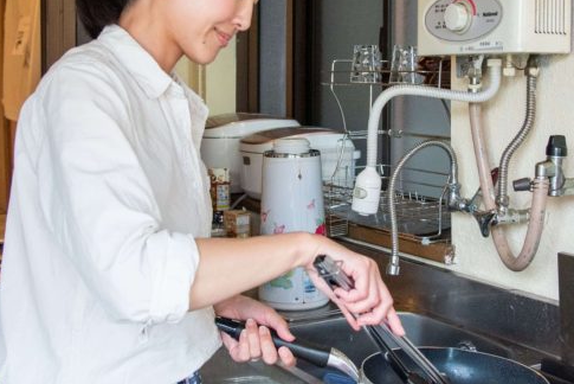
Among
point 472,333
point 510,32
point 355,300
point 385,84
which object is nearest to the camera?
point 355,300

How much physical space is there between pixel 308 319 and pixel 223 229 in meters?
0.52

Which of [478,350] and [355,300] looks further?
[478,350]

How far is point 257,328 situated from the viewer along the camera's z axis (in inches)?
52.2

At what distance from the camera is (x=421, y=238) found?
78.1 inches

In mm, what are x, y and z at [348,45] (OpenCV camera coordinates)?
(178, -421, 2673)

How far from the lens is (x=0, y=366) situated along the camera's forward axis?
1177 mm

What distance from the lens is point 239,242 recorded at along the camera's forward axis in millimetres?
991

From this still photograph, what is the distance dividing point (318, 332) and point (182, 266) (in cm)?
110

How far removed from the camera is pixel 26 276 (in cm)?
115

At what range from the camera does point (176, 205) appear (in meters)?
1.18

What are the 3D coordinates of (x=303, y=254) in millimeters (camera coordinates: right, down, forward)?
(18, 68, 1026)

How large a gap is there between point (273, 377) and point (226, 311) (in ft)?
1.01

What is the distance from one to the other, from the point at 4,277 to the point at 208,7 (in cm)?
42

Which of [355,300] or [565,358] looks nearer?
[355,300]

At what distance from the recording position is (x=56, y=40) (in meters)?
3.29

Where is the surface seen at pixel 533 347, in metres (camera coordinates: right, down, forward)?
(0.45, 0.28, 1.70)

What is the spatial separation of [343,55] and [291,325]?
1.03 metres

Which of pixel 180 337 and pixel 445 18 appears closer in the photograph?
pixel 180 337

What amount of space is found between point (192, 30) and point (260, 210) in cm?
112

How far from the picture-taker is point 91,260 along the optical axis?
0.93 metres

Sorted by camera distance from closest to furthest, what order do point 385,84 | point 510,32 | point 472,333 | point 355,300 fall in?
point 355,300 < point 510,32 < point 472,333 < point 385,84

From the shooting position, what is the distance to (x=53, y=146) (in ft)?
3.31
